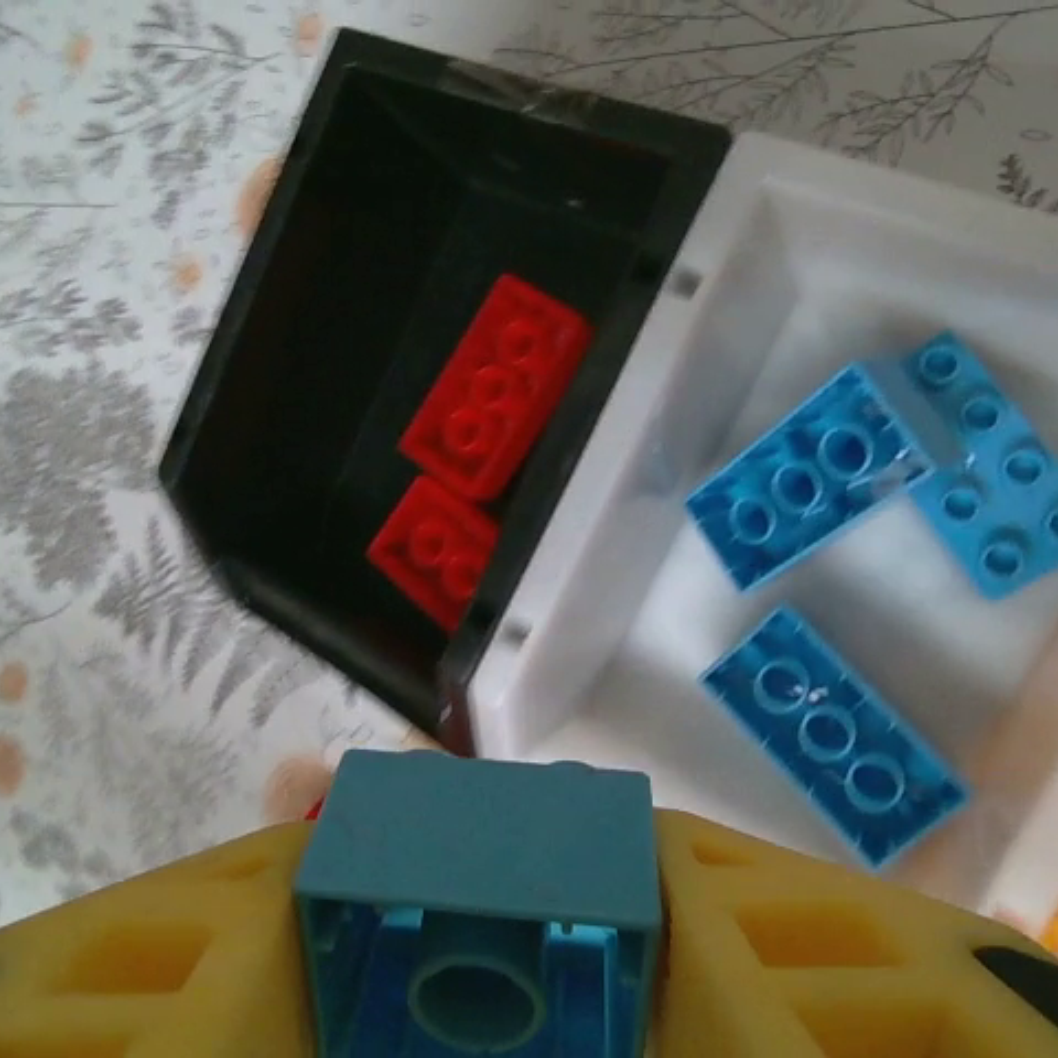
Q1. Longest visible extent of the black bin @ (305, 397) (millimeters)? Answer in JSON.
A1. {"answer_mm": 180}

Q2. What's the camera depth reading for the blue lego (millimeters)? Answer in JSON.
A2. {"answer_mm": 75}

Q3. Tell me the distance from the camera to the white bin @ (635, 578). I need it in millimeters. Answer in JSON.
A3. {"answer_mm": 246}

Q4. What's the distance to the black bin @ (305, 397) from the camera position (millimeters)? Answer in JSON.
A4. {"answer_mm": 288}

